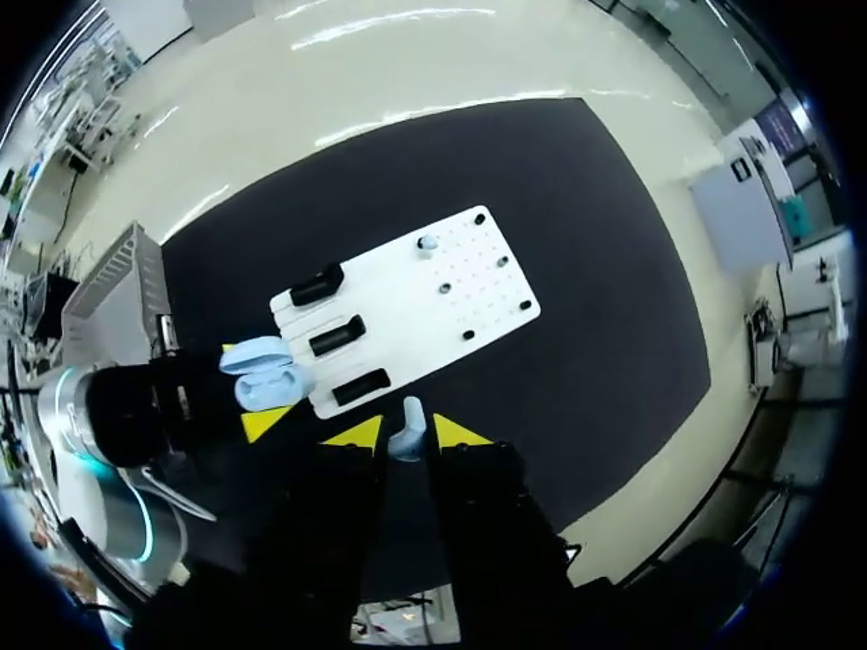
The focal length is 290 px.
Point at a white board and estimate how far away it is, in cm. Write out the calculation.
Location: (416, 321)
Edge pixels: (376, 249), (434, 371)
Span in the image = √((434 − 376)² + (371 − 249)²) = 135 px
True span ≈ 15.7 cm
Depth = focal length × true span / span in the image = 290 × 15.7 / 135 = 33.7 cm
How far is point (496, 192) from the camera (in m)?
0.355
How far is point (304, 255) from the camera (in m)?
0.331
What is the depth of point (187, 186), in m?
0.343
